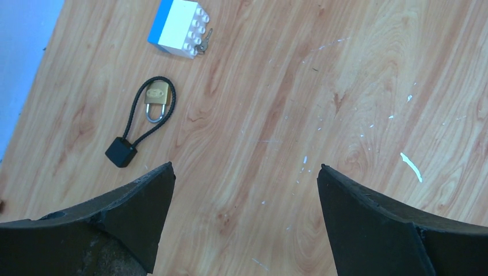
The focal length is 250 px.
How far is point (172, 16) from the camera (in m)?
0.323
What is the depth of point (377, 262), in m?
0.081
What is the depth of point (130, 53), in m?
0.380
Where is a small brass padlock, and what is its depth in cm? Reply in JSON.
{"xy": [156, 92], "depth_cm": 34.3}
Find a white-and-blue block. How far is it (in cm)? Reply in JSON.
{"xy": [182, 19], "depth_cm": 31.8}
